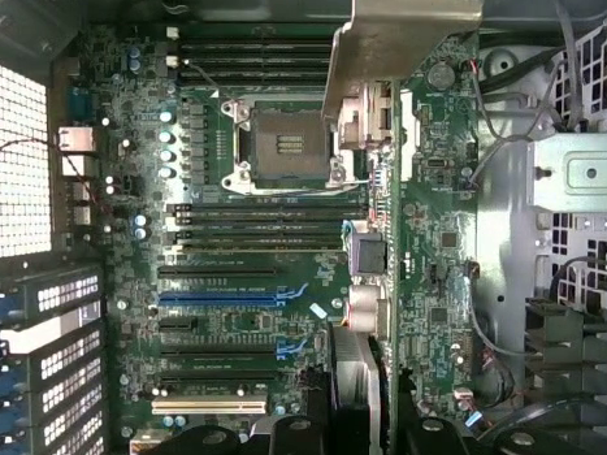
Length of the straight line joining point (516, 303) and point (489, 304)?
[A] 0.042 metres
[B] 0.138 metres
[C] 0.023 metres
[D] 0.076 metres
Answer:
C
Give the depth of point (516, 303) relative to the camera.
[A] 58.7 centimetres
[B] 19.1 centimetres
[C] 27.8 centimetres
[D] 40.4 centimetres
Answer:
D
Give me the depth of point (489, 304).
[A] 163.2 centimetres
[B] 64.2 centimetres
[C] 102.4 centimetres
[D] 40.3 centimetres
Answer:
D
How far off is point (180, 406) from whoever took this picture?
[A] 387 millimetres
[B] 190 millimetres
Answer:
A
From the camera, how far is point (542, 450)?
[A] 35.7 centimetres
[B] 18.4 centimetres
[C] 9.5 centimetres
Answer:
C
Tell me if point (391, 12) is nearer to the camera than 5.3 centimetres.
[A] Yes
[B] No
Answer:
B
